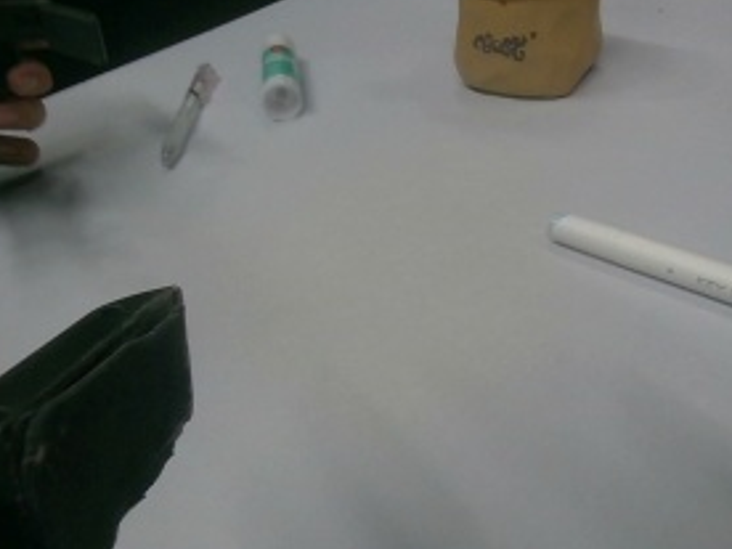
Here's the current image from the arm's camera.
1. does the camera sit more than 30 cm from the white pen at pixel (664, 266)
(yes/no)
No
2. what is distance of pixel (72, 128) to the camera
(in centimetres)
45.6 cm
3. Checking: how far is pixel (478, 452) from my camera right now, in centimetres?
17.6 cm
